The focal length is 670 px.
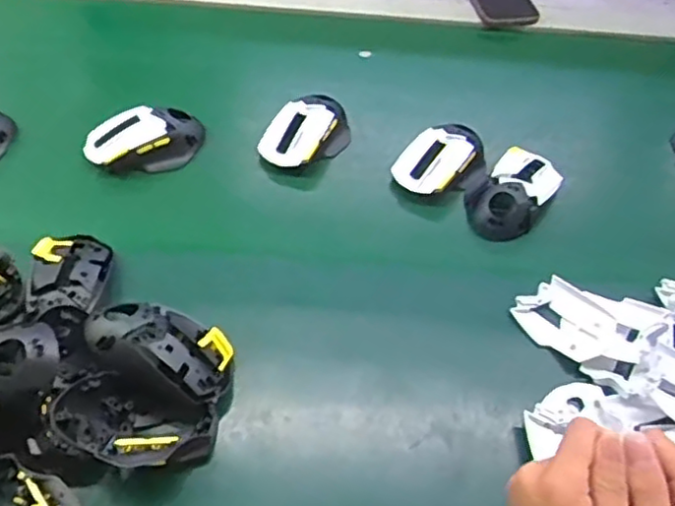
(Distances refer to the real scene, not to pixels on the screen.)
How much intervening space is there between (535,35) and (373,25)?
201mm

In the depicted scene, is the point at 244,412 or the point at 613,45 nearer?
the point at 244,412

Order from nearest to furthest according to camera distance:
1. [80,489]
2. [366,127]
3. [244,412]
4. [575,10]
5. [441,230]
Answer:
[80,489] → [244,412] → [441,230] → [366,127] → [575,10]

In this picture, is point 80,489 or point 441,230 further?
point 441,230

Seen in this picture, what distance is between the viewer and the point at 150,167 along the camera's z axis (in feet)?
2.181

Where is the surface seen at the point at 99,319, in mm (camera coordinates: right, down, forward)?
(-179, 50, 506)

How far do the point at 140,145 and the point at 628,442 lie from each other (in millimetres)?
499

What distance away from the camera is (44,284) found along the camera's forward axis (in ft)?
1.784

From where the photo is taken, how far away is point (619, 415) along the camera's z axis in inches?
20.84

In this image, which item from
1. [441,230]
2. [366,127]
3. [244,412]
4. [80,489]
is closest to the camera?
[80,489]

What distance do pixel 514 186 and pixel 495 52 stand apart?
0.827 ft

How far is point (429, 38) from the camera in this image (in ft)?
2.708

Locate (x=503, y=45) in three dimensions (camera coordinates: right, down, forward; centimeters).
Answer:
(20.4, -25.5, 82.4)

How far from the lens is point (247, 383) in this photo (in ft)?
1.800

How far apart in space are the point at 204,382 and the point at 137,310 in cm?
7.6

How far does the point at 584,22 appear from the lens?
896mm

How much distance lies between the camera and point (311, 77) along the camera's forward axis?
0.782m

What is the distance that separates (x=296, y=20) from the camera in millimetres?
828

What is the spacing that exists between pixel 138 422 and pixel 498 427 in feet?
0.927

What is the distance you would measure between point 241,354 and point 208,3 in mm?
489

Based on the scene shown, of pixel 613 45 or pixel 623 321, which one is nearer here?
pixel 623 321

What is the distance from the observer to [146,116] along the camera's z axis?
0.672 m

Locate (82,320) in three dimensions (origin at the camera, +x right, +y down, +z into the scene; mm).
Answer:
(-198, 52, 518)
